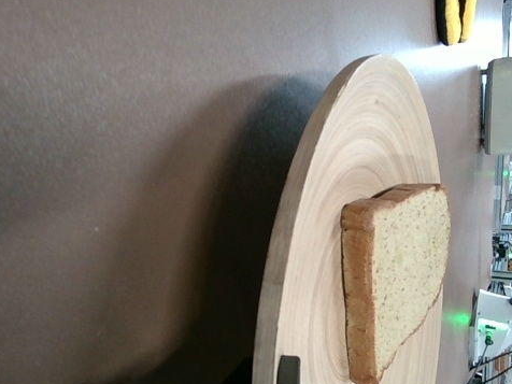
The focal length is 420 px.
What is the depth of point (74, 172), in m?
0.114
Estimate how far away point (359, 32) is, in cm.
30.1
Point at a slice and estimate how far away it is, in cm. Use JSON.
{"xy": [394, 231], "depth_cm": 25.3}
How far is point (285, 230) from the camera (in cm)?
14.3
